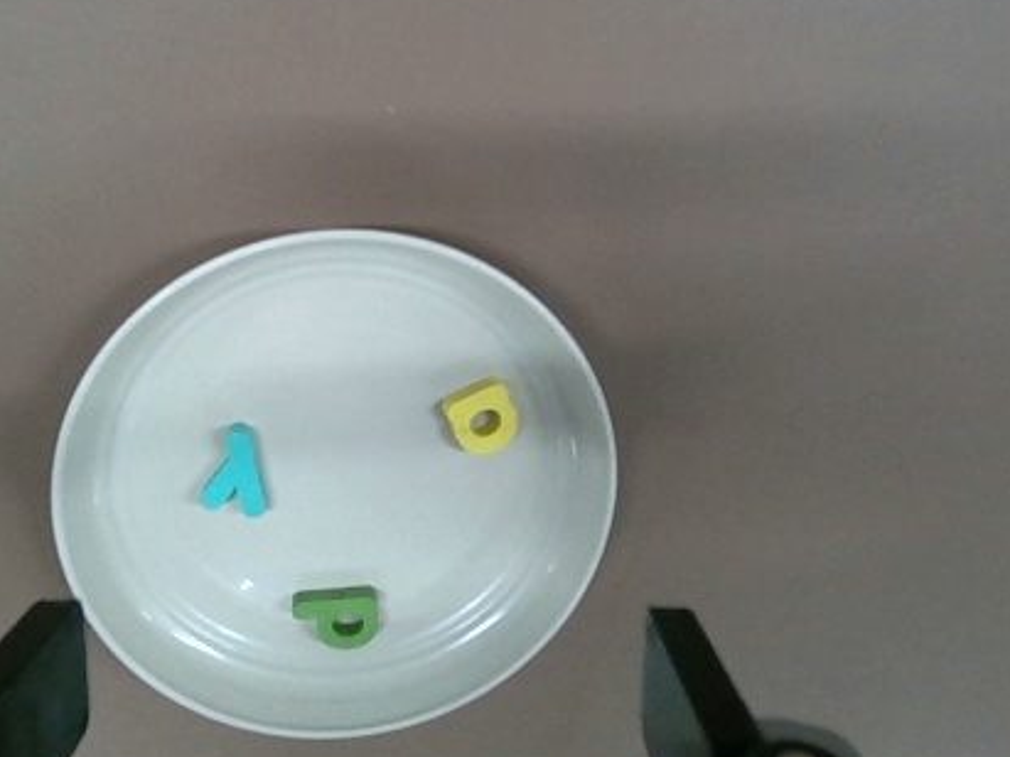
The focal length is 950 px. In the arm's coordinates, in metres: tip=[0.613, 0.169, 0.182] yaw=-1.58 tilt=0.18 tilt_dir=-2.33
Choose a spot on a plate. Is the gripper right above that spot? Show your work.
Plate: at (379, 330)
Spot straight below the gripper: (331, 330)
Offset right in the image ≈ 0.017 m
Offset up in the image ≈ -0.001 m
Image right, in the arm's axes = (cos(yaw), sin(yaw)) = (cos(-1.58), sin(-1.58)) = (-0.009, -1.000)
Image up, in the arm's axes = (-sin(yaw), cos(yaw)) = (1.000, -0.009)
Move = offset right × image right + offset up × image up = 0.017 × (-0.009, -1.000) + (-0.001) × (1.000, -0.009) = (-0.001, -0.017) m
New position = tip + move = (0.613, 0.169) + (-0.001, -0.017) = (0.612, 0.152) m
Distance to move = √((-0.001)² + (-0.017)²) = 0.017 m
Lined up (within 0.02 m)? 0.017 < 0.02, so yes
